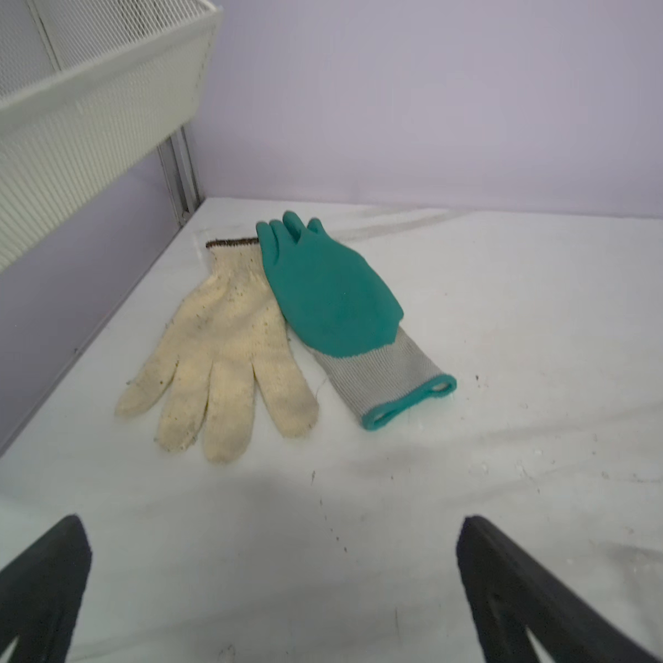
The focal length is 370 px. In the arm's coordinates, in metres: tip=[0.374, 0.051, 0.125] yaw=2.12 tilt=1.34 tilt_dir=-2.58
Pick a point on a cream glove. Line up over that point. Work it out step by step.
Cream glove: at (221, 356)
Spot straight below the gripper: (302, 643)
Error right in the picture ≈ -0.051 m
Error up in the picture ≈ 0.157 m
Picture right, in the arm's axes = (cos(yaw), sin(yaw)) = (cos(2.12), sin(2.12)) = (-0.522, 0.853)
Picture up, in the arm's axes = (-sin(yaw), cos(yaw)) = (-0.853, -0.522)
Move = error right × picture right + error up × picture up = -0.051 × (-0.522, 0.853) + 0.157 × (-0.853, -0.522) = (-0.107, -0.125) m
New position = tip + move = (0.374, 0.051) + (-0.107, -0.125) = (0.267, -0.074) m
Distance to move = √((-0.107)² + (-0.125)²) = 0.165 m
Lined up already (within 0.02 m)? 0.165 ≥ 0.02, so no
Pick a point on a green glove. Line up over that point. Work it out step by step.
Green glove: at (331, 292)
Spot straight below the gripper: (302, 643)
Error right in the picture ≈ 0.033 m
Error up in the picture ≈ 0.188 m
Picture right, in the arm's axes = (cos(yaw), sin(yaw)) = (cos(2.12), sin(2.12)) = (-0.522, 0.853)
Picture up, in the arm's axes = (-sin(yaw), cos(yaw)) = (-0.853, -0.522)
Move = error right × picture right + error up × picture up = 0.033 × (-0.522, 0.853) + 0.188 × (-0.853, -0.522) = (-0.178, -0.070) m
New position = tip + move = (0.374, 0.051) + (-0.178, -0.070) = (0.196, -0.019) m
Distance to move = √((-0.178)² + (-0.070)²) = 0.191 m
Lined up already (within 0.02 m)? 0.191 ≥ 0.02, so no
